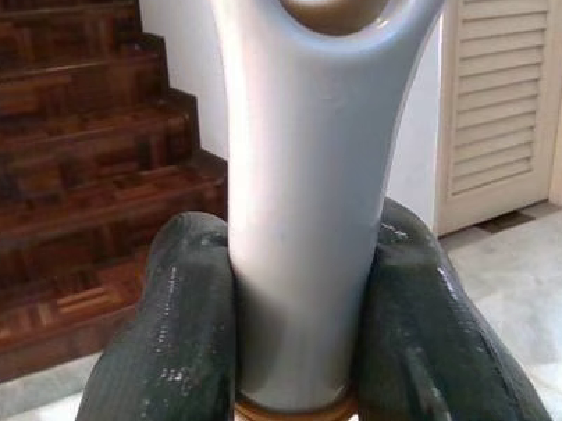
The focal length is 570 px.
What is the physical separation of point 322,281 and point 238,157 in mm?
19

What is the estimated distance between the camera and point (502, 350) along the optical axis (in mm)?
68

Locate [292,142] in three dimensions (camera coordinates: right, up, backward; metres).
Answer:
(0.001, 0.008, -0.065)

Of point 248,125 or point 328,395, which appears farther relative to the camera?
point 328,395

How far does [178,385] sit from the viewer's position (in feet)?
0.196

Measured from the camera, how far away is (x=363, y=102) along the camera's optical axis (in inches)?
2.51

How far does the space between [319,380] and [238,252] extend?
2.4 cm

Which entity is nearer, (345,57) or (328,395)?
(345,57)

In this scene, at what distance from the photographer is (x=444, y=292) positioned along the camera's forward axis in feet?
0.243

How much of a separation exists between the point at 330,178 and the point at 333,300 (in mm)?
18

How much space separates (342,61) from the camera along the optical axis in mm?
61

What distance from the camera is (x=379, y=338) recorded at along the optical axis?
7.2 centimetres

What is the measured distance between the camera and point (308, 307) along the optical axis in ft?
0.251

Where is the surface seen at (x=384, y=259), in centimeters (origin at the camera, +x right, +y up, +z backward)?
(1.4, -0.7, -8.1)

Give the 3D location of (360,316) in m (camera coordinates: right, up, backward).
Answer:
(0.011, -0.015, -0.082)

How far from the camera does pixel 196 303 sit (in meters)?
0.071

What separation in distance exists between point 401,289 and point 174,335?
0.030 metres

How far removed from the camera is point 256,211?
7.2 centimetres

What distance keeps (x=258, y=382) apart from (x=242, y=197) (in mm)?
31
